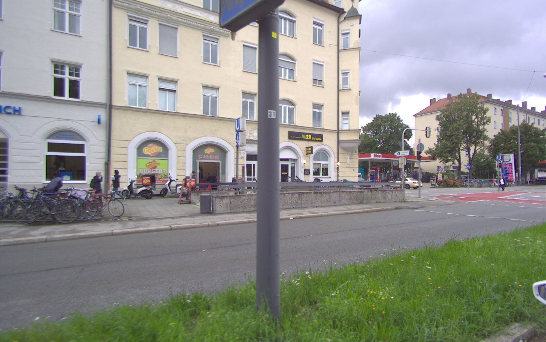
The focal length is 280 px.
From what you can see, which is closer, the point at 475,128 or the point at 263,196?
the point at 263,196

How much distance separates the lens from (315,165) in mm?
24455

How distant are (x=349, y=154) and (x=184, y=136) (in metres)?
15.1

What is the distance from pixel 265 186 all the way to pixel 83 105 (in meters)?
17.7

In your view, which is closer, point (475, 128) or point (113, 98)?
point (113, 98)

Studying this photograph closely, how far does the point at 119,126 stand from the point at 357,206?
14201mm

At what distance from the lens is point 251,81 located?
7.30 ft

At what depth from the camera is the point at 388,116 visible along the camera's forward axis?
76819 millimetres

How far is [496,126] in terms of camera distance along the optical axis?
6045 cm

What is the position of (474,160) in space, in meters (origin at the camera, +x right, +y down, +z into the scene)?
(38.44, -2.32, 54.01)

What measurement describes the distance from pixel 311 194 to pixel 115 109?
12.5m

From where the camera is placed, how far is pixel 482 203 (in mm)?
15208

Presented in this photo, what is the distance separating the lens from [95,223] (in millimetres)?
8640

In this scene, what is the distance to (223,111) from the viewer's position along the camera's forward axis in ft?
65.5

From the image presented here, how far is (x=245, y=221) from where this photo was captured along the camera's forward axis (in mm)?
9723

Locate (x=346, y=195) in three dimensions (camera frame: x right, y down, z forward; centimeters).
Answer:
(369, 109, 1456)

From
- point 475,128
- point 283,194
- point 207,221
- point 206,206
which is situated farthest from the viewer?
point 475,128

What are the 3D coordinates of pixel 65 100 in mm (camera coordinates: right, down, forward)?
(-11493, -3796, 15350)

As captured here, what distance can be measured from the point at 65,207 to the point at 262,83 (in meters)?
9.76

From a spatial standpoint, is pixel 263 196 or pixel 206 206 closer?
pixel 263 196

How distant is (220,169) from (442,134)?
39.3 m

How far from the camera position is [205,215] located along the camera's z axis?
10.1 metres

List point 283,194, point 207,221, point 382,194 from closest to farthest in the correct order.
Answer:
point 207,221
point 283,194
point 382,194
